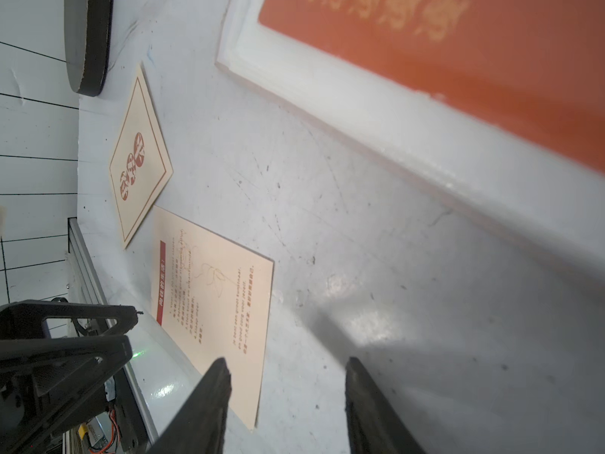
### Work out how far the spot at pixel (125, 251) is from the spot at pixel (41, 242). [cm] Answer in JSON.
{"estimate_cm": 32.6}

### Please report the distance between the lens and the spot at pixel (485, 393). [cm] Answer in JSON.
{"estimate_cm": 7.3}

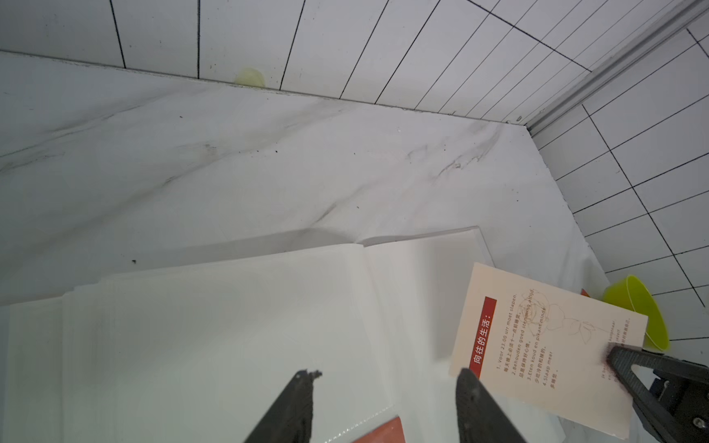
### Work out how far the spot at pixel (412, 428) is from the spot at pixel (540, 359). [cm] Answer in JSON.
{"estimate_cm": 11.5}

### Please report the distance between the lens and the spot at pixel (245, 363). [cm] Answer in JSON.
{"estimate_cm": 16.6}

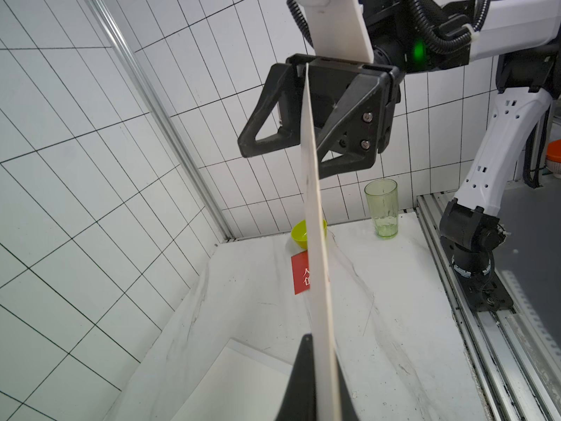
### Work out how far the spot at pixel (538, 369) is from the spot at pixel (349, 341). [cm] Answer in JSON.
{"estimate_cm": 27.8}

### Please report the distance between the lens and the spot at pixel (538, 369). [cm] Answer in JSON.
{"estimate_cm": 29.0}

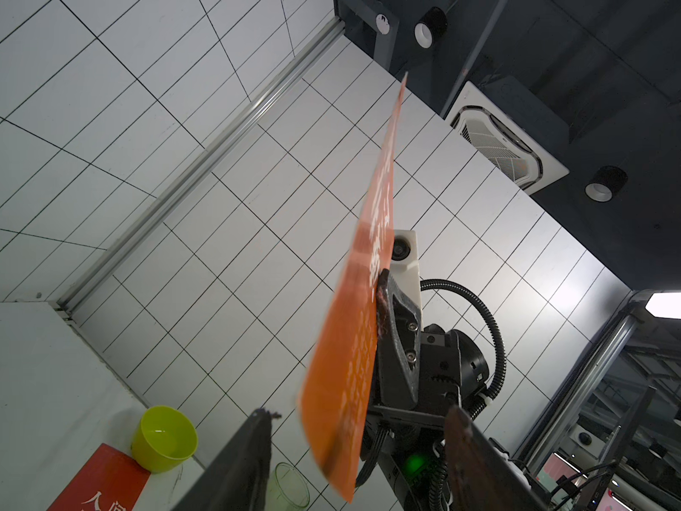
### Work out how far the spot at pixel (292, 141) is from the spot at pixel (149, 358). [cm] Answer in JSON.
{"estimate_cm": 61.0}

### Please report the distance between the lens and the spot at pixel (292, 141). [cm] Answer in JSON.
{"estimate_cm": 75.8}

